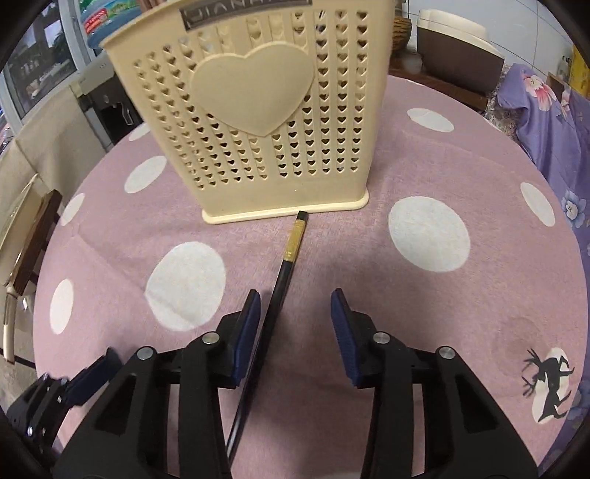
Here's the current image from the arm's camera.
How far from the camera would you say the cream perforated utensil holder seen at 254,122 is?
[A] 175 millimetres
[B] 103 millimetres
B
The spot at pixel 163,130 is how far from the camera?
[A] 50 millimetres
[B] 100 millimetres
B
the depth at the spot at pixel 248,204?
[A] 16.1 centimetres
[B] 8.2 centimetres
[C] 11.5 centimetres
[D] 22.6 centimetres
A
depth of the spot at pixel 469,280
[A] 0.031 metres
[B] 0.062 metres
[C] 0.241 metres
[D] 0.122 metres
D
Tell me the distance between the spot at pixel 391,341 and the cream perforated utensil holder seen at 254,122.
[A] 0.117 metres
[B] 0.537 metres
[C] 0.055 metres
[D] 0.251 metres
A
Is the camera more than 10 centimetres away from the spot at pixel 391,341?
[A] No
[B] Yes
A
